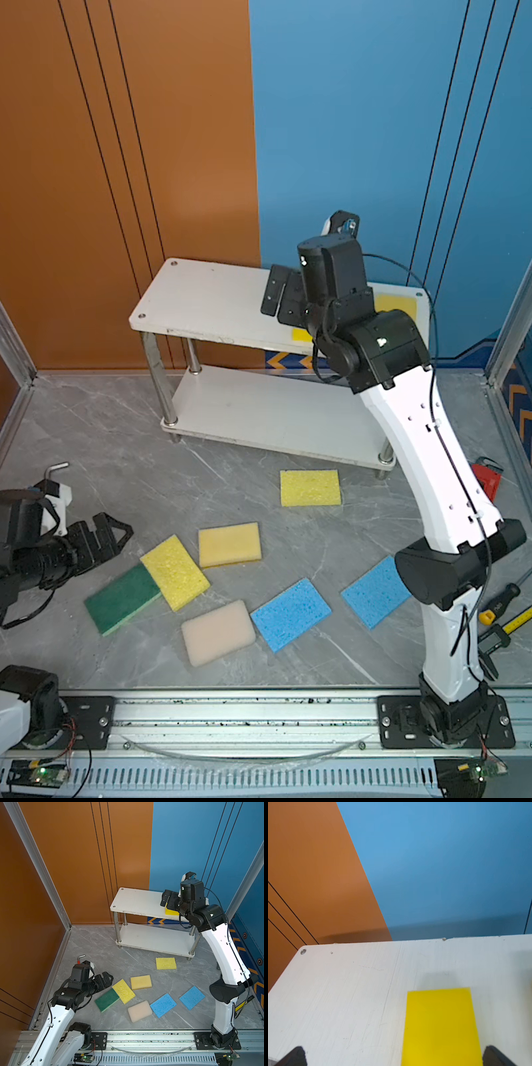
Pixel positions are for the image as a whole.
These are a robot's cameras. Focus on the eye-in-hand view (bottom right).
(1) I'd like the distance from the camera to the bright yellow sponge seen at (442, 1035).
Solution: Measured from the camera, the bright yellow sponge seen at (442, 1035) is 17.2 centimetres away.
(2) Is the target, the bright yellow sponge seen at (442, 1035), left or right of where the fingers are?
Solution: Relative to the gripper, the bright yellow sponge seen at (442, 1035) is on the right.
